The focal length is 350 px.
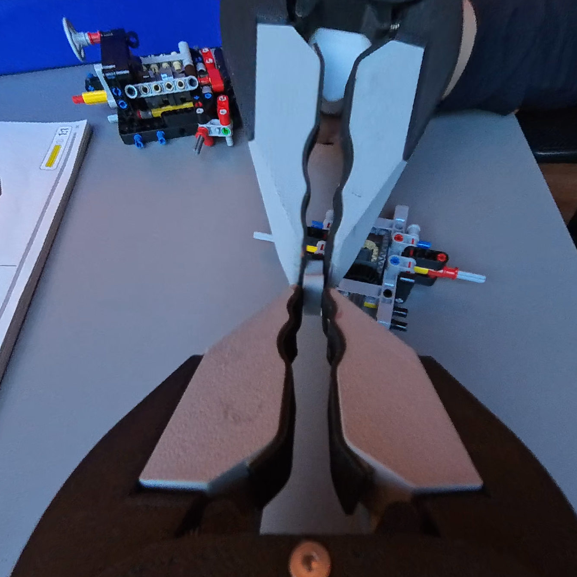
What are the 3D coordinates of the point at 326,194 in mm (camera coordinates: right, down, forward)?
(28, -64, 250)

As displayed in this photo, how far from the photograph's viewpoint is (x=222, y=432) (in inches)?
2.84

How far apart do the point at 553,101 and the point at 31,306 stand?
414 millimetres

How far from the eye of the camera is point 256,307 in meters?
0.200

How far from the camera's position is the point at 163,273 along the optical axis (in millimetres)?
213

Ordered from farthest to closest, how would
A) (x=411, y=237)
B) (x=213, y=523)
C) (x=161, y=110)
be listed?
(x=161, y=110)
(x=411, y=237)
(x=213, y=523)

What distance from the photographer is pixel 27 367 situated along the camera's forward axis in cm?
18.1

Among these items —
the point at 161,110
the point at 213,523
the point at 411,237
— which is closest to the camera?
the point at 213,523

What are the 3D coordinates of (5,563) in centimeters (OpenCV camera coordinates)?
(-11.1, 10.9, 13.5)

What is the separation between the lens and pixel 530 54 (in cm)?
26.8

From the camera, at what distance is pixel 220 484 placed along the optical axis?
6.2 centimetres

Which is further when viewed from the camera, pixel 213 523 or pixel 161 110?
pixel 161 110

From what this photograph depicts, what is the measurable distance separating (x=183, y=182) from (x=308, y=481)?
0.208 m

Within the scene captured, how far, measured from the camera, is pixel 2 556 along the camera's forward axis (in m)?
0.136

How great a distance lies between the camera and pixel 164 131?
27.3 cm

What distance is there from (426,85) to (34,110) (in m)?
0.297

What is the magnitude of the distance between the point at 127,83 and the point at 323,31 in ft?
0.517

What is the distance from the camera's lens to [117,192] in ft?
0.818

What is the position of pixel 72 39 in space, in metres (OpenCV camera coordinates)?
(-0.140, -0.161, 0.258)

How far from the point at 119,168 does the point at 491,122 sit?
0.977ft

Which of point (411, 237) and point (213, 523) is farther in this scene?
point (411, 237)

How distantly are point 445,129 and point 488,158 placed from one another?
0.044 m
